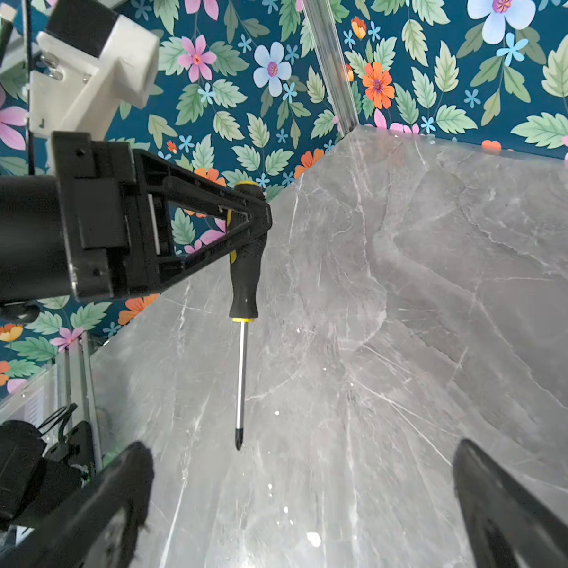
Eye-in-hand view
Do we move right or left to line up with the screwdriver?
left
